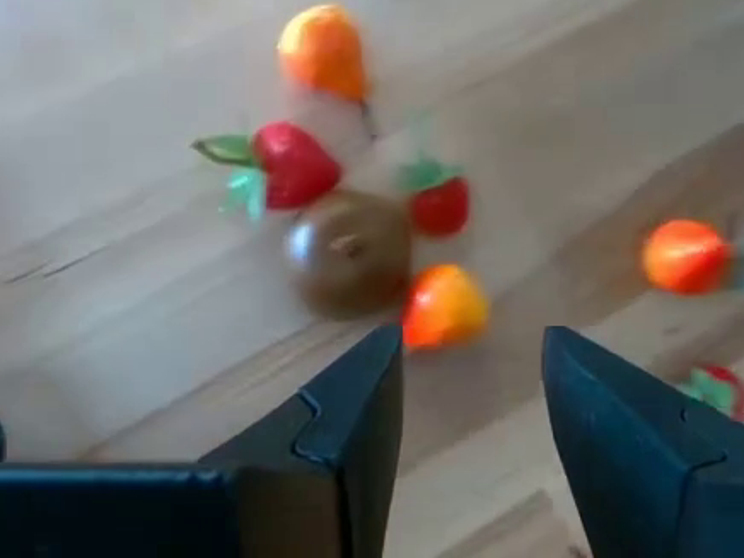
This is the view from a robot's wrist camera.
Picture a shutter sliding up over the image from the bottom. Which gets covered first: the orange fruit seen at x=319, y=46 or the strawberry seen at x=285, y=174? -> The strawberry.
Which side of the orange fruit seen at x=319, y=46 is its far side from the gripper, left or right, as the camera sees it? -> Left.
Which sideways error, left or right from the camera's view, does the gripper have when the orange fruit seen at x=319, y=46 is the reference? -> Right.
